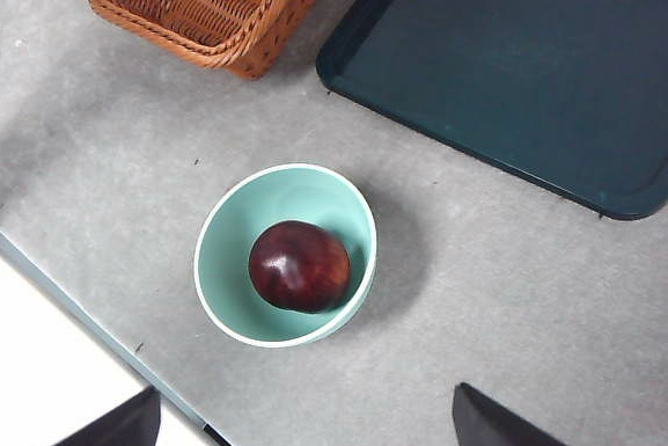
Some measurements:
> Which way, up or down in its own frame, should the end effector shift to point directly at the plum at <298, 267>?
Down
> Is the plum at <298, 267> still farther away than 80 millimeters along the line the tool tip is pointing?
Yes
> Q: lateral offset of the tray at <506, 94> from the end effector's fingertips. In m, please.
0.136 meters right
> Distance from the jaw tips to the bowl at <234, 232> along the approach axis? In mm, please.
240 millimeters
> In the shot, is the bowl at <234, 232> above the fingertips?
Yes
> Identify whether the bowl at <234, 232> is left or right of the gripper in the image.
Left
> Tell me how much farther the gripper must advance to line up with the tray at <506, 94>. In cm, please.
27.6 centimeters
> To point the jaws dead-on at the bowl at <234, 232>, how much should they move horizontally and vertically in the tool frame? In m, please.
0.050 meters left, 0.029 meters down
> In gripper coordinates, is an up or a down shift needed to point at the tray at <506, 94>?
Up
